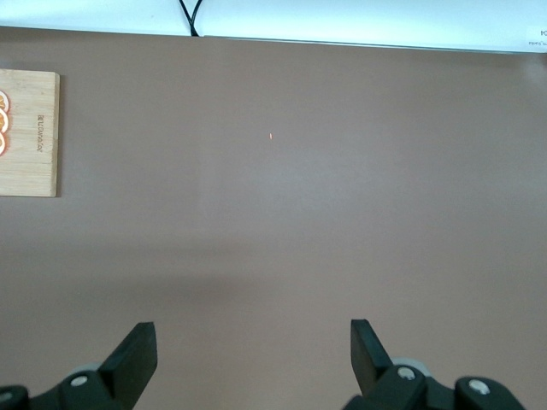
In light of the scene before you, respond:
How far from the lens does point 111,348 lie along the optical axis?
64.0cm

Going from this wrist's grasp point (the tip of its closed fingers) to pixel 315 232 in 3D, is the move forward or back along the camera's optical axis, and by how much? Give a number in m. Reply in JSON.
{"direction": "forward", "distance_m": 0.499}

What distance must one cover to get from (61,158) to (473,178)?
32.57 inches

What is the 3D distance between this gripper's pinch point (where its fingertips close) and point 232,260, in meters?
0.50

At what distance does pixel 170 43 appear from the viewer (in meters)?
0.65

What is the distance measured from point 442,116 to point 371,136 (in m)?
0.16

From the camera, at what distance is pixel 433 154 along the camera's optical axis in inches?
26.66

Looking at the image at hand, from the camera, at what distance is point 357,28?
0.66 m

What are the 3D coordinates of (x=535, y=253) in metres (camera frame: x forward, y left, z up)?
(0.689, -0.547, -0.099)

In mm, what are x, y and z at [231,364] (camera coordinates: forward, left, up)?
(653, 88, -314)

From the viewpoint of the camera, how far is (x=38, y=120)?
61.8cm

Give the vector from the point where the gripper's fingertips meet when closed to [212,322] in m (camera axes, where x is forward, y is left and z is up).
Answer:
(0.487, 0.114, -0.170)

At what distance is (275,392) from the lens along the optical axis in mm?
659

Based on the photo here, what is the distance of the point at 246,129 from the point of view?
0.66 metres

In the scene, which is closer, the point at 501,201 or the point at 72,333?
the point at 72,333

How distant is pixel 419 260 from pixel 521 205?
0.25m

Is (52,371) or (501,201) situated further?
(501,201)

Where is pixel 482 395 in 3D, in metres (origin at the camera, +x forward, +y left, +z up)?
(0.091, -0.058, -0.053)

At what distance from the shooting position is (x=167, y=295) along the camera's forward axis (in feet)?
2.12

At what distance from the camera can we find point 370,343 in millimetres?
124

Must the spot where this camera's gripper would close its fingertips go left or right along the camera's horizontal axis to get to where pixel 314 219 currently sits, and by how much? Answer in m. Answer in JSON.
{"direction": "right", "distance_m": 0.089}

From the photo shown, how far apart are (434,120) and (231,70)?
426 mm

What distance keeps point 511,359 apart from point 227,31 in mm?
891

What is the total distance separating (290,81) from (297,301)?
44.1cm
